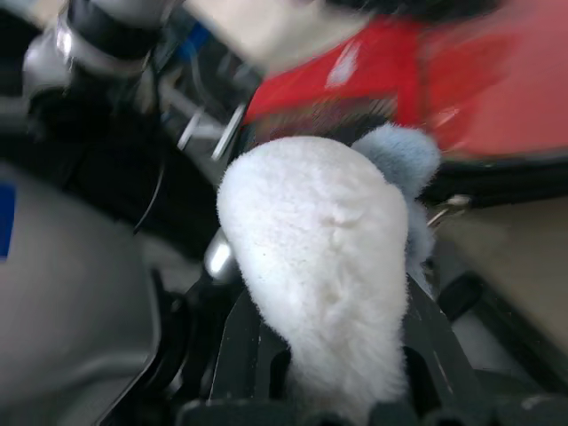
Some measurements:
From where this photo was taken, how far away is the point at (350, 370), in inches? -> 2.2 inches
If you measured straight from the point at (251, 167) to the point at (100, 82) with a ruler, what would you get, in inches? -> 10.2 inches
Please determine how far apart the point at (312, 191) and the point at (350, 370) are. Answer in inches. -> 1.2 inches
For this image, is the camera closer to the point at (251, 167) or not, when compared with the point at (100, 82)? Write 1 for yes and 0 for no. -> 1
